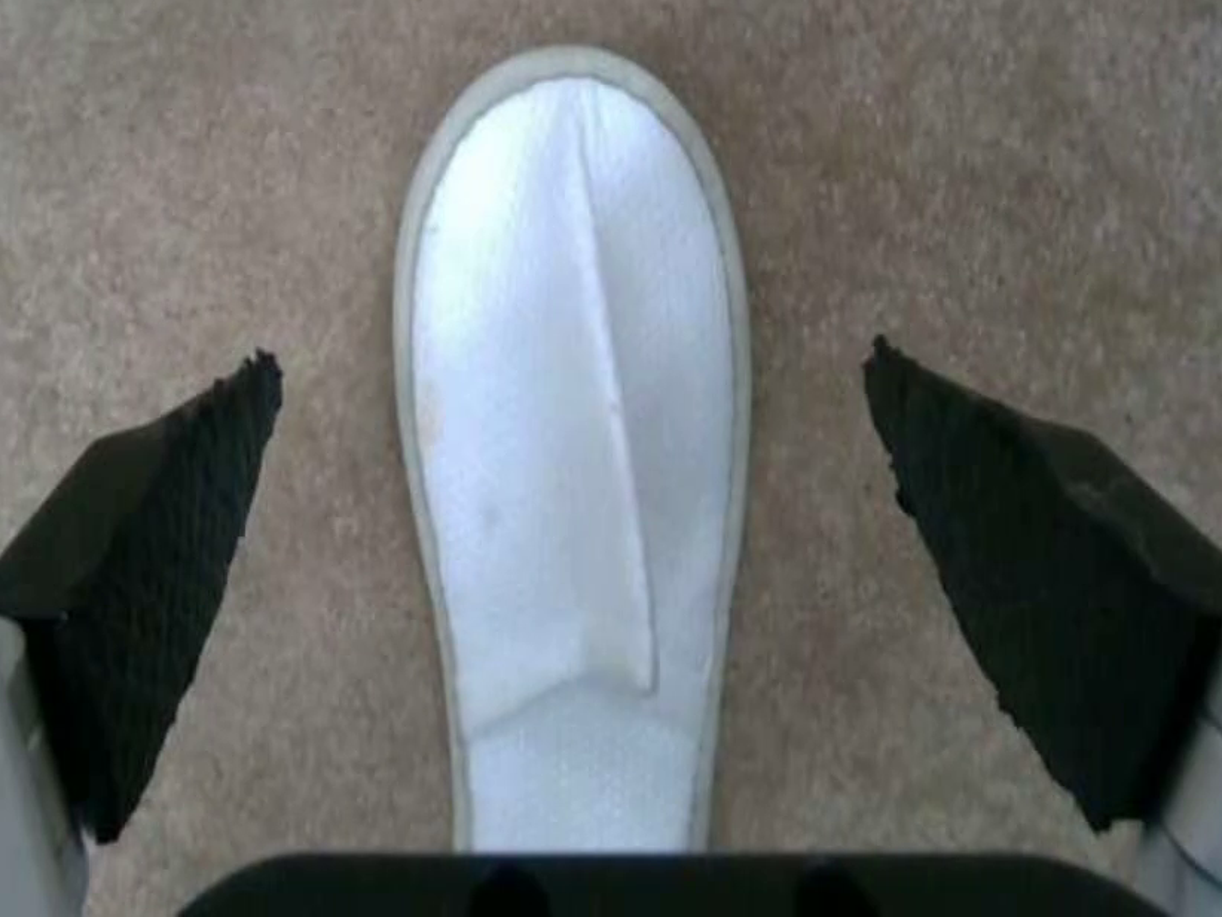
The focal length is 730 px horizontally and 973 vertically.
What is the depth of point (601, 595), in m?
0.204
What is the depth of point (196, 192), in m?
0.239
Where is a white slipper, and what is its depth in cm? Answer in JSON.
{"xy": [574, 339], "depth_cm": 20.6}
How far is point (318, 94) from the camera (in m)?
0.235
